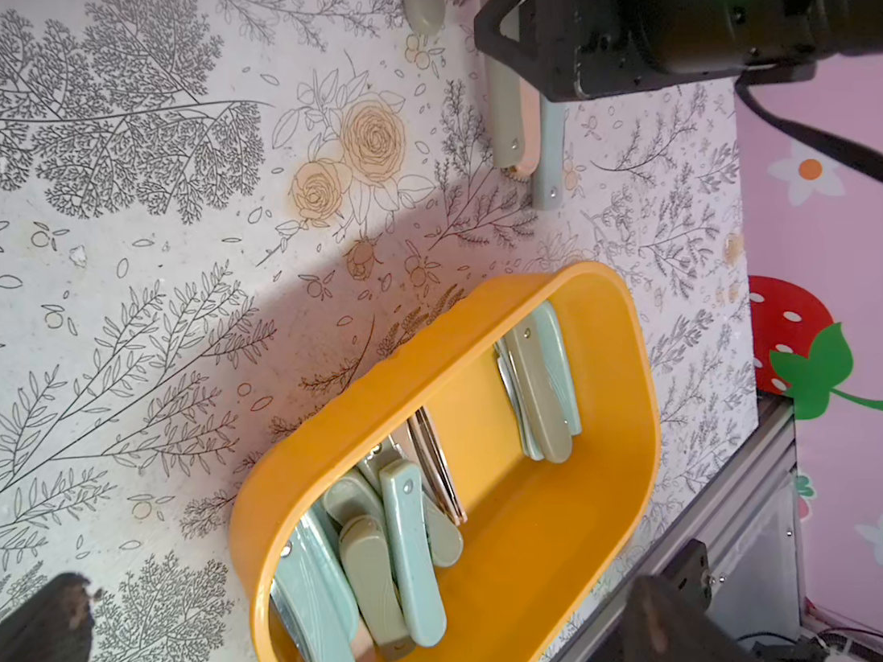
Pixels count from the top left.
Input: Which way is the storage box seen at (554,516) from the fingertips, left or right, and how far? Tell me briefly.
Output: 0.114 metres to the right.
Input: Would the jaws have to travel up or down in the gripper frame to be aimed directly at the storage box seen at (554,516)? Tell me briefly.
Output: It's down in the gripper's frame.
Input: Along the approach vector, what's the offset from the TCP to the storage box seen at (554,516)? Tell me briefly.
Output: 0.175 metres.
